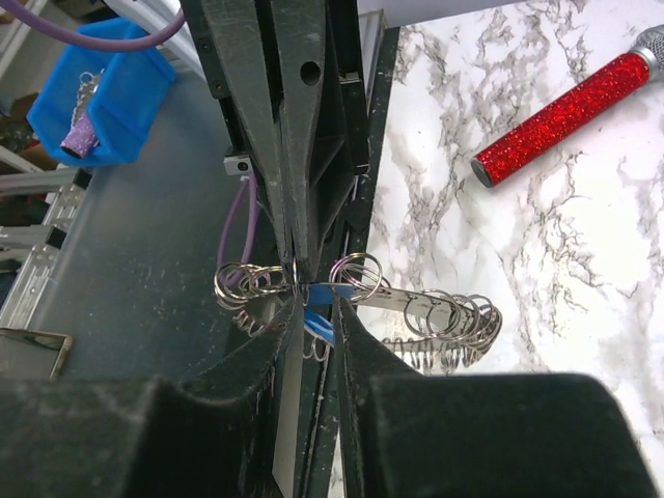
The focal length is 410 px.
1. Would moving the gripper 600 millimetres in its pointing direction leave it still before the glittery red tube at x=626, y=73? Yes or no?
No
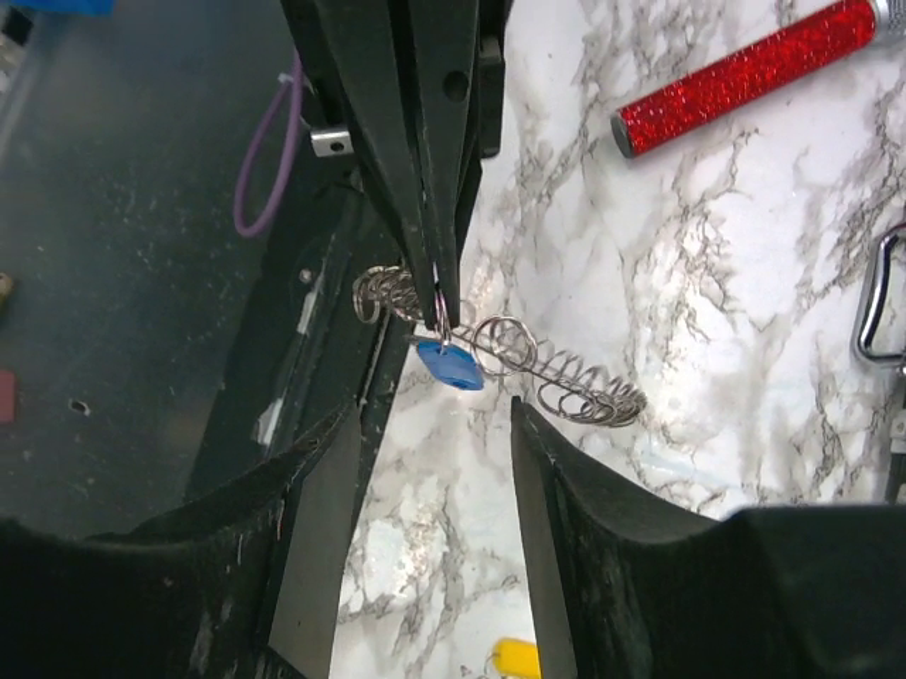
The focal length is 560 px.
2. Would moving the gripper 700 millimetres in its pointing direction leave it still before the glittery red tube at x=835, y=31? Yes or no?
No
